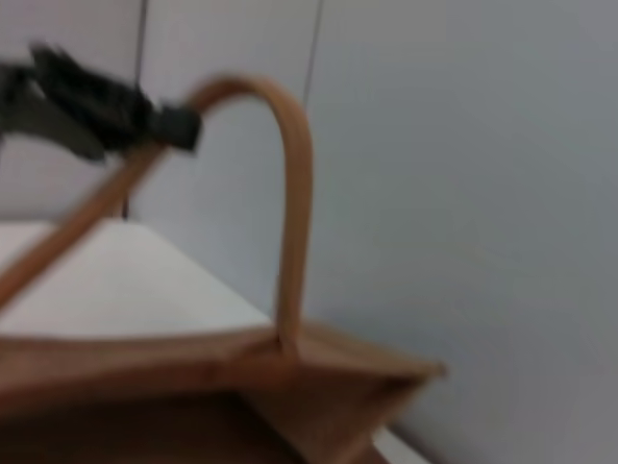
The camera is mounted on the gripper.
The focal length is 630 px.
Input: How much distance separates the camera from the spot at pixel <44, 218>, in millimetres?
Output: About 868 mm
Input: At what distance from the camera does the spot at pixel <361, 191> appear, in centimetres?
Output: About 53.0 cm
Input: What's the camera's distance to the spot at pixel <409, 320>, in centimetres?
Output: About 49.5 cm
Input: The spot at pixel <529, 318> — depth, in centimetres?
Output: About 41.0 cm
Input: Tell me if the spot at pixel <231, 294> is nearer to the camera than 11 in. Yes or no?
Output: No
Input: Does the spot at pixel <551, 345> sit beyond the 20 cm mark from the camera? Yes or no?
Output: Yes
